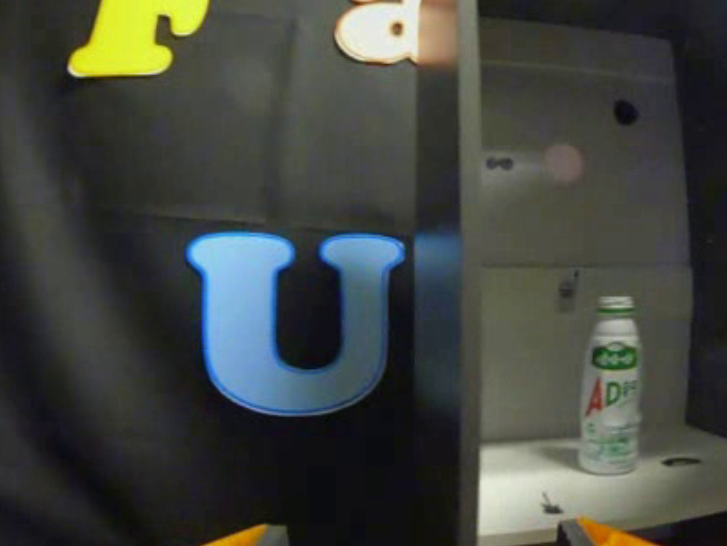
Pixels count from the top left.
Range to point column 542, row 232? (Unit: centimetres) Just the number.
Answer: 69.8
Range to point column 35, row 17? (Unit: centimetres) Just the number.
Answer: 80.7
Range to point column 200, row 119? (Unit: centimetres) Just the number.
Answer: 85.1
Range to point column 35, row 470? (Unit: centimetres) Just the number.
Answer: 77.0
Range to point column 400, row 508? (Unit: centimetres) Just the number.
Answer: 84.2
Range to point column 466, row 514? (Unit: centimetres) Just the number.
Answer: 38.1
